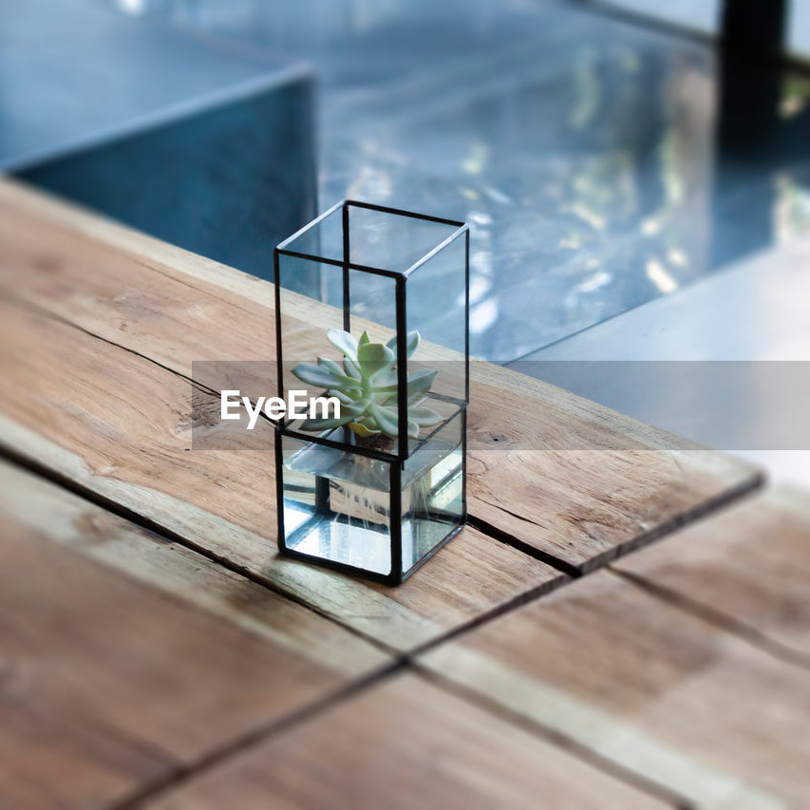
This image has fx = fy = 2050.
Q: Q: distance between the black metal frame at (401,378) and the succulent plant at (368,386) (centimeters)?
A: 2.9
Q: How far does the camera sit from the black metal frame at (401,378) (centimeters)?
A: 105.4
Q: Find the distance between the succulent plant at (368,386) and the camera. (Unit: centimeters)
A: 107.8
